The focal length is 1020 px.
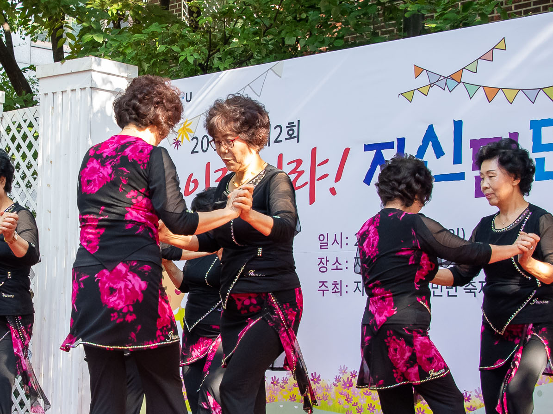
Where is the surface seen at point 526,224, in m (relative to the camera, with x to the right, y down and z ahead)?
(1.07, 0.08, 4.61)

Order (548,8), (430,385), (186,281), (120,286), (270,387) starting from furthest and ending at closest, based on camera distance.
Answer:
(548,8) → (270,387) → (186,281) → (430,385) → (120,286)

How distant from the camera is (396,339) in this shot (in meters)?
4.40

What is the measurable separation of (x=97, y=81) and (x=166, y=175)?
13.0 feet

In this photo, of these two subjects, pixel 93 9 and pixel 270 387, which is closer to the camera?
pixel 270 387

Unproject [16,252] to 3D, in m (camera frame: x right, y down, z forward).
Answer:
(-1.24, 0.22, 4.73)

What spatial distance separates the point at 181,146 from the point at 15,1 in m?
3.64

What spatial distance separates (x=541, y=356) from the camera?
4.56 meters

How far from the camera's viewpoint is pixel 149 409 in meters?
3.60

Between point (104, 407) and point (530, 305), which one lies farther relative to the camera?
point (530, 305)

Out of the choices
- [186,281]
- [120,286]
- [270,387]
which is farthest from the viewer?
[270,387]

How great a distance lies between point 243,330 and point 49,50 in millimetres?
17503

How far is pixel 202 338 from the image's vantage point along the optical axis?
546 centimetres

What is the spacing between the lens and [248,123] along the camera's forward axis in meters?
4.03

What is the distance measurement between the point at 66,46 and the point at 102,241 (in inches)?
472

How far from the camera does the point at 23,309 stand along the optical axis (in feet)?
16.0

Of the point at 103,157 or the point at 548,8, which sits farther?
the point at 548,8

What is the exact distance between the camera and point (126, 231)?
3612mm

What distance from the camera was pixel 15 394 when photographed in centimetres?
797

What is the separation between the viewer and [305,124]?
21.5 feet

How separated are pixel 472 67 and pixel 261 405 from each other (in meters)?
2.74

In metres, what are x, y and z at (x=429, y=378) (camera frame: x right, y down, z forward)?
(0.63, 0.72, 4.36)

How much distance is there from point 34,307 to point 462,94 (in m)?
2.93
